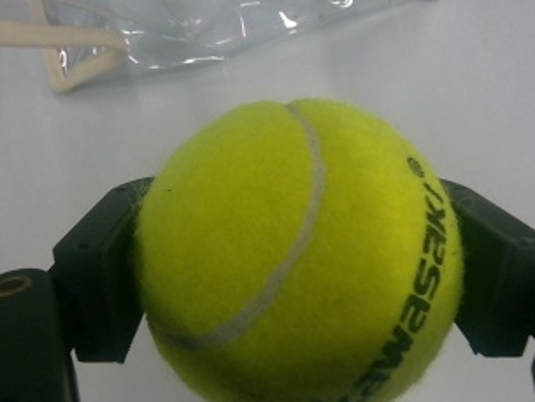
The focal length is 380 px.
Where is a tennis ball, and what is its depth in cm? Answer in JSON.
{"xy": [299, 241], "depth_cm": 6.2}
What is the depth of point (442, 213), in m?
0.07
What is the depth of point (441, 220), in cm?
7.1
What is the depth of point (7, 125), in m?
0.24
